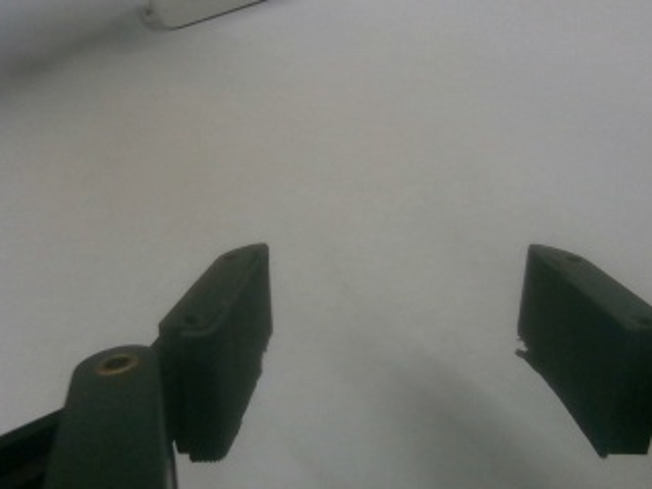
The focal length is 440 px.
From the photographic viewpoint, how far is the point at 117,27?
31.9cm

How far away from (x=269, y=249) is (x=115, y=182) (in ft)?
0.302

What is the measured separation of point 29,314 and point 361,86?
0.183 metres

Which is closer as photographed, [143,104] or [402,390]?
[402,390]

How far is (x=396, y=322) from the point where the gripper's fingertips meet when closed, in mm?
49

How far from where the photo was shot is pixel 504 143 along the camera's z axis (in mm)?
200

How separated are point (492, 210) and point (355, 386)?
3.56 inches

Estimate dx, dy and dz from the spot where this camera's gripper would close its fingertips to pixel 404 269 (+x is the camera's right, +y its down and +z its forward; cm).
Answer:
(1.3, 0.3, 5.5)

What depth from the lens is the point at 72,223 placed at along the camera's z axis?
0.206 m

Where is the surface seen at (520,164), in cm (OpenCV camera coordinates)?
(8.7, -3.6, 19.1)

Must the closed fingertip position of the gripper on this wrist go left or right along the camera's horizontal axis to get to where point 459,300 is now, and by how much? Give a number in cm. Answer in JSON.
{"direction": "right", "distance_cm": 3.1}

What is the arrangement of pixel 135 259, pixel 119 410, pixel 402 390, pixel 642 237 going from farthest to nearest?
pixel 135 259 → pixel 642 237 → pixel 402 390 → pixel 119 410

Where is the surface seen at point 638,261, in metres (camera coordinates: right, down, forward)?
(0.115, 0.006, 0.154)

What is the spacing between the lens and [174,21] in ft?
1.016

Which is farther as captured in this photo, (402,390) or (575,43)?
(575,43)

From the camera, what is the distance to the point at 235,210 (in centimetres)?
19.7

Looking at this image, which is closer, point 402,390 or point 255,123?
point 402,390

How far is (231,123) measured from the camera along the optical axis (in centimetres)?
23.2

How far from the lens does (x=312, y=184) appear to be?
0.200 metres

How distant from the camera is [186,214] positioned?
0.199 m

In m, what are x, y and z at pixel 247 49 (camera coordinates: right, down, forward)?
(-0.048, -0.119, 0.275)

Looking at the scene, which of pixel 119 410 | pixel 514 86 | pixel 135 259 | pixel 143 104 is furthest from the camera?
pixel 143 104

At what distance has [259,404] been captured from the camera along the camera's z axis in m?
0.144

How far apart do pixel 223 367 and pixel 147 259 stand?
0.430 ft

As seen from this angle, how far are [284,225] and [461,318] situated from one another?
8.2cm

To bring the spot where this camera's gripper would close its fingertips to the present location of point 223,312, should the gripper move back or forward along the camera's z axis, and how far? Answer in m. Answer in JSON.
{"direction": "back", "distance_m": 0.040}

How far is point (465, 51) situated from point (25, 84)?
0.268m
